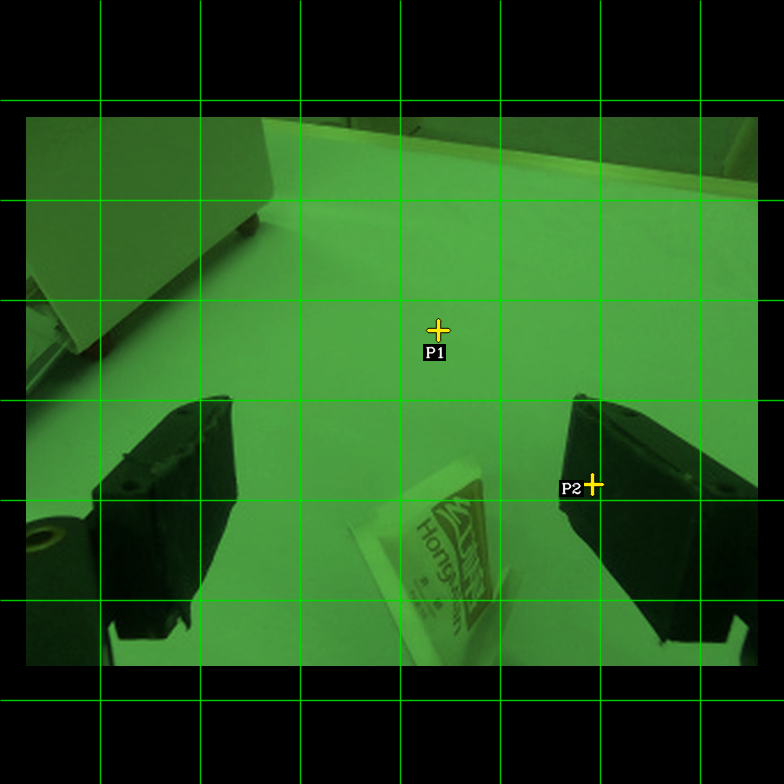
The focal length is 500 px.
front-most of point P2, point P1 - Point P2
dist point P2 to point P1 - 6.3in
